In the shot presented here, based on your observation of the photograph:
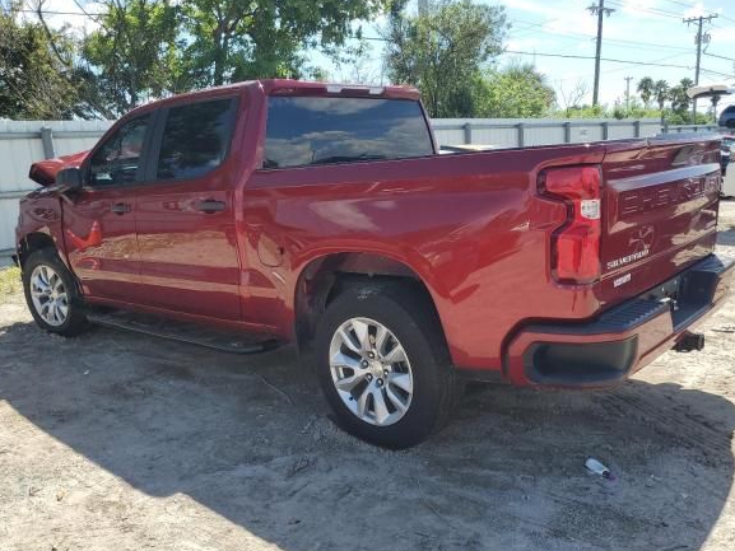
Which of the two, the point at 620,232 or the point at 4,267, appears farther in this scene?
the point at 4,267

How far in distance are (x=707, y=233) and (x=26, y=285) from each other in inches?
224

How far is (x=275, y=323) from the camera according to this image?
13.6 ft

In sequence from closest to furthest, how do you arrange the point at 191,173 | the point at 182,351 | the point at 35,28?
the point at 191,173 → the point at 182,351 → the point at 35,28

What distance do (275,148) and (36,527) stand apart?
242 cm

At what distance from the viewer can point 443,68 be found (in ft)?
91.2

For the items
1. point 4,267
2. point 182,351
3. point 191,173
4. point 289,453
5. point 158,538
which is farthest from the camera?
point 4,267

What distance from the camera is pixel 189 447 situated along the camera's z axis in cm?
386

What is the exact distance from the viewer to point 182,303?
15.7ft

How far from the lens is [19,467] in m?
3.69

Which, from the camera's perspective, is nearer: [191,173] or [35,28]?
[191,173]

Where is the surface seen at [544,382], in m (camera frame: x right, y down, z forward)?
(0.78, 0.47, 3.00)

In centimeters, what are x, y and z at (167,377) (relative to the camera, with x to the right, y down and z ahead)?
(-149, 76, 505)

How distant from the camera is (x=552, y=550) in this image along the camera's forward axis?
2766 mm

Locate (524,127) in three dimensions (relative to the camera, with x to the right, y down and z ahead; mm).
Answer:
(4776, -4507, 20767)

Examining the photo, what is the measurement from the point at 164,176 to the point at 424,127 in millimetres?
1926

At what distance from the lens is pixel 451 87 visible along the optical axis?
28.1m

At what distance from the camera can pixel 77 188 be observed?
5398mm

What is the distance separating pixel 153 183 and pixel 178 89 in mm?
13950

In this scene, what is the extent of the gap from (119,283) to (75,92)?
15906 mm

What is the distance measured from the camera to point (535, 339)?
295cm

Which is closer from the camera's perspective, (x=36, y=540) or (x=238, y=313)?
(x=36, y=540)

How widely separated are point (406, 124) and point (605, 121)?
21.3 metres
